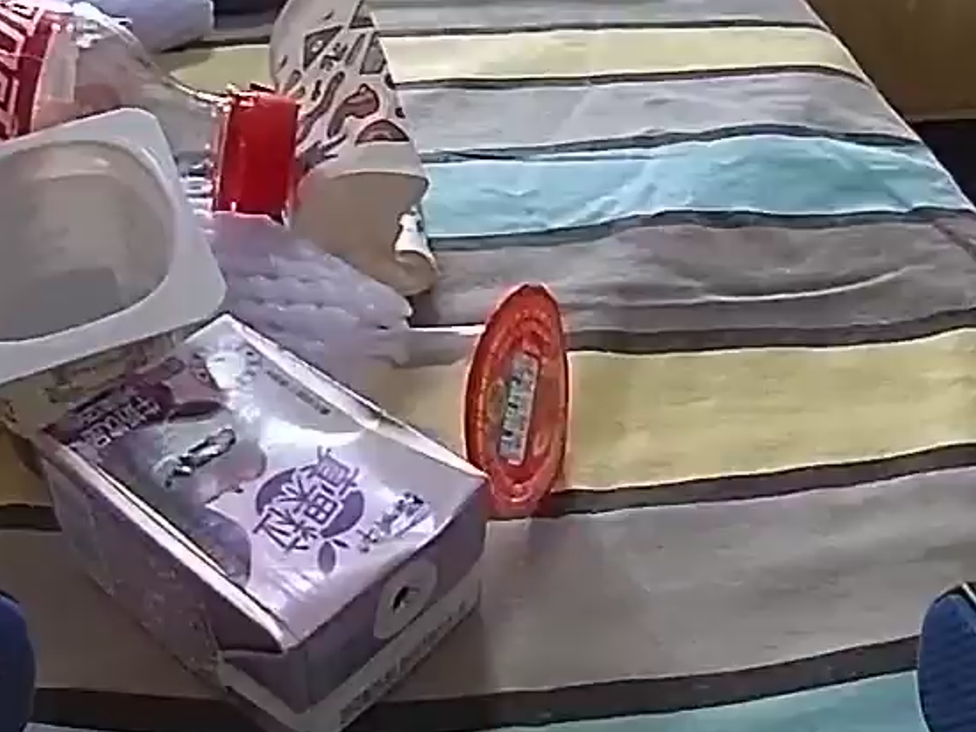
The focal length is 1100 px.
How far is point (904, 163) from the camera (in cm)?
33.7
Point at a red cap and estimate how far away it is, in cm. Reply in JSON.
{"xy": [255, 155], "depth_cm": 24.8}
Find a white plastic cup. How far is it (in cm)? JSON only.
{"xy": [61, 259], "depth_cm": 21.1}
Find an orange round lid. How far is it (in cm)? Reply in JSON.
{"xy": [519, 401], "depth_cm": 21.5}
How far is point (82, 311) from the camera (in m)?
0.205
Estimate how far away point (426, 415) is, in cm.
24.6
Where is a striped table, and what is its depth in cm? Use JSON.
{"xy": [670, 171], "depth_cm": 33.3}
